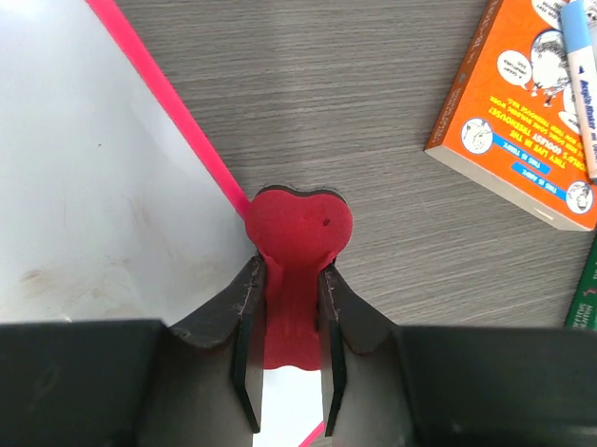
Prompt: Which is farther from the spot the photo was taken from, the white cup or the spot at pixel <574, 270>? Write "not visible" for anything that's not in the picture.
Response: not visible

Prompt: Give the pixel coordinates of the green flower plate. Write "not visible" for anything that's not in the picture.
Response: not visible

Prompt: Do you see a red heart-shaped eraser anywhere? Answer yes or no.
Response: yes

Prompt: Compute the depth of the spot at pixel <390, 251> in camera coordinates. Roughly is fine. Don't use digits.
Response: twenty-six centimetres

